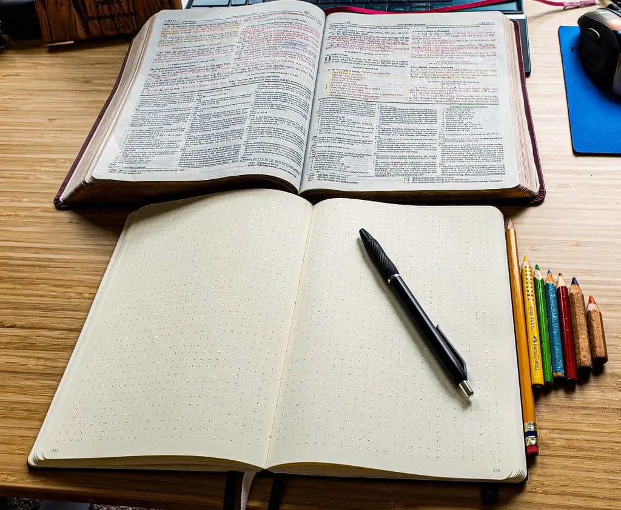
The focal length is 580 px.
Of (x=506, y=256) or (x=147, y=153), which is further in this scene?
(x=147, y=153)

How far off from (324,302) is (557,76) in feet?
1.63

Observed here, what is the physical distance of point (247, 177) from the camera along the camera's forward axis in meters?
0.66

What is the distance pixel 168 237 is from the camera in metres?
0.64

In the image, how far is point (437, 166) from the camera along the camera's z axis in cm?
66

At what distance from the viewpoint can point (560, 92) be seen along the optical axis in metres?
0.78

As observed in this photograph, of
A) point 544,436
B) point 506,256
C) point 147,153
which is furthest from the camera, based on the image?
point 147,153

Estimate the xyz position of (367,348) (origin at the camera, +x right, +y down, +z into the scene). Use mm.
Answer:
(52, 85, 527)

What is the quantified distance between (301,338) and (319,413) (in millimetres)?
78

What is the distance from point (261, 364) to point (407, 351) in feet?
0.43

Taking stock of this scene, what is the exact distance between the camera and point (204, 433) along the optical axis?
1.58 feet

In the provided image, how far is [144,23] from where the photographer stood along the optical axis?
3.08ft

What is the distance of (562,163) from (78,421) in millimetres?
599

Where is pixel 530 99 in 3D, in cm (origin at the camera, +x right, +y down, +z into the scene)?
(29, -21, 77)

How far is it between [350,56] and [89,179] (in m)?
0.38

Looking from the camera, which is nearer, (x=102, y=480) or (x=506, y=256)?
(x=102, y=480)

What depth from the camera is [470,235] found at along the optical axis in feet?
1.98

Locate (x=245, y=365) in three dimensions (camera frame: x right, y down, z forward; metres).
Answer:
(-0.06, 0.10, 0.52)

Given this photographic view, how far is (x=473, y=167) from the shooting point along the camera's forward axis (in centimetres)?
66

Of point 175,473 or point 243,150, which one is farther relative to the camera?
point 243,150

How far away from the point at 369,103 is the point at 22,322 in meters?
0.48

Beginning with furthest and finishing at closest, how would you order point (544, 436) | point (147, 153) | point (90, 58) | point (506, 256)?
1. point (90, 58)
2. point (147, 153)
3. point (506, 256)
4. point (544, 436)

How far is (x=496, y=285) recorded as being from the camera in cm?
56
